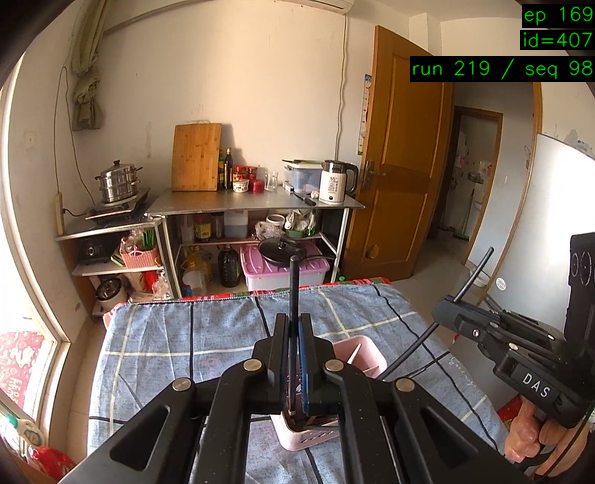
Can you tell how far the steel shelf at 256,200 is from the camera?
48.1 in

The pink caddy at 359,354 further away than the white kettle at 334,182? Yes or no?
No

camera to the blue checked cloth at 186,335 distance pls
16.9 in

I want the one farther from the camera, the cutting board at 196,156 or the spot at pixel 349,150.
The spot at pixel 349,150

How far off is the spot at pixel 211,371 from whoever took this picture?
14.4 in

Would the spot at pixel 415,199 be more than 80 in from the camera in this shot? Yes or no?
No

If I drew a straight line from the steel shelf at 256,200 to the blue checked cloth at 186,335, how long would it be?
36.6 in

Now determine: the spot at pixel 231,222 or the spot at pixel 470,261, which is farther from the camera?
The spot at pixel 470,261

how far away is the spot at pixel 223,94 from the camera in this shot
44.0 in

